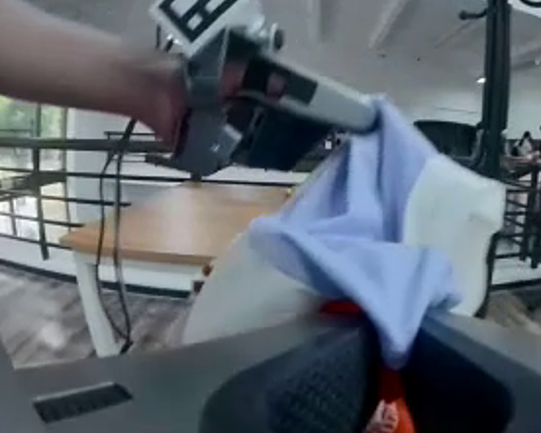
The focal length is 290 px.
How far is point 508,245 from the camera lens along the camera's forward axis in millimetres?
2167

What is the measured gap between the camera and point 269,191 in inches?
64.29

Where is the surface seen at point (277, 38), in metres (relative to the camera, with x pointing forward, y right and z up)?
(0.239, -0.003, 0.154)

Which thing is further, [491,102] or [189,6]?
[491,102]

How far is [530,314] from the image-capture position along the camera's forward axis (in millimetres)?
1391

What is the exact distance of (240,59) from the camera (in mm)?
203

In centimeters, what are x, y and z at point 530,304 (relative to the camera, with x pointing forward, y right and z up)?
(145.2, 164.2, -69.2)

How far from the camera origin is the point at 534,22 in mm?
1307

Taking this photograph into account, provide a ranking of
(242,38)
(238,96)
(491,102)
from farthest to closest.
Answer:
1. (491,102)
2. (238,96)
3. (242,38)

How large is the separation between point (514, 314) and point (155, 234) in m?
2.006

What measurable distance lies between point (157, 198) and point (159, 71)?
1260 millimetres

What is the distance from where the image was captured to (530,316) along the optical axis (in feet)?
4.508

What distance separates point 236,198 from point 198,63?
1.251 m

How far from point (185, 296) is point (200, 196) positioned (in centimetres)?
88.0

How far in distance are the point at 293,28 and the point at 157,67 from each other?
6.594m

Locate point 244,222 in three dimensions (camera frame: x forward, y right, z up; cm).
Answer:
(111.6, -9.4, -2.1)

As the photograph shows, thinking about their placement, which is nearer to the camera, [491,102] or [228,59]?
[228,59]

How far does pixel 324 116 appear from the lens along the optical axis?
208mm

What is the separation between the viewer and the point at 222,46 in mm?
194

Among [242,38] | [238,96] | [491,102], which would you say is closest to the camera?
[242,38]

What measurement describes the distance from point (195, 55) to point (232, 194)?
4.420 ft

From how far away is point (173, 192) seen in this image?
1.548 m
